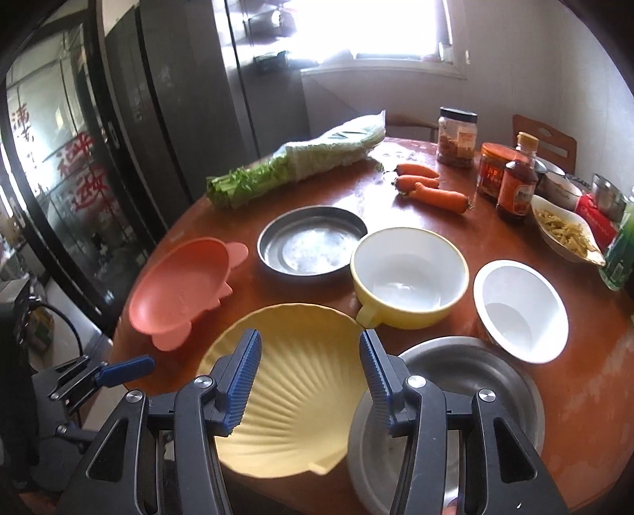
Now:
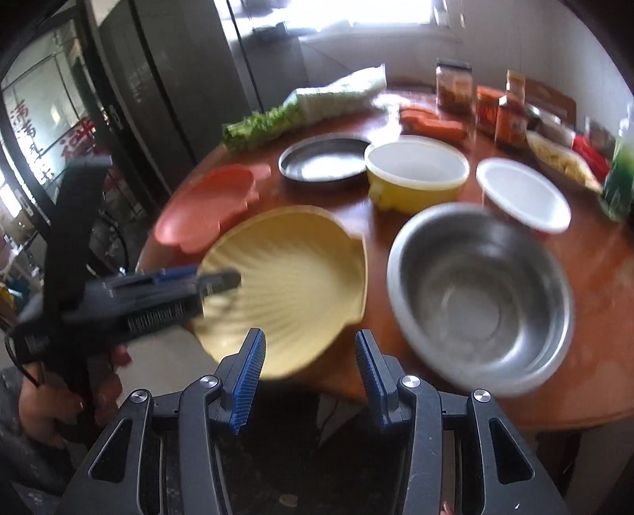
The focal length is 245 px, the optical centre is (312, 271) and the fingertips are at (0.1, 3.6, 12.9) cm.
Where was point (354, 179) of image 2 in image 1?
[337, 273]
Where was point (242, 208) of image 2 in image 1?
[215, 305]
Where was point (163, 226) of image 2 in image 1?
[138, 303]
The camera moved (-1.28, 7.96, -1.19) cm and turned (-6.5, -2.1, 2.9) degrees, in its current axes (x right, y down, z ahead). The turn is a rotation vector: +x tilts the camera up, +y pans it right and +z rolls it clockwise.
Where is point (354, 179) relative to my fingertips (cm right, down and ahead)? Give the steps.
Match in image 1: (337, 273)
Lens distortion: too large to triangulate
Depth ≈ 26.8 cm
Right of the camera ≈ 4.8 cm
Down from the camera ≈ -10.7 cm
From the fingertips = (right, down, depth) − fingertips = (4.8, -10.7, 26.8) − (0.1, 3.6, 12.9) = (4.7, -14.3, 13.9) cm
Is that point where the fingertips would close? no
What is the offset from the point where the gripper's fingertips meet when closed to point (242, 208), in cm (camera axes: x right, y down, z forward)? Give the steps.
Match in image 1: (215, 305)
Lens distortion: too large to triangulate
Depth ≈ 25.1 cm
Right of the camera ≈ -7.6 cm
Down from the camera ≈ -6.8 cm
From the fingertips = (right, down, depth) − fingertips = (-7.6, -6.8, 25.1) − (0.1, 3.6, 12.9) = (-7.7, -10.4, 12.2) cm
Is that point where the fingertips would close? no
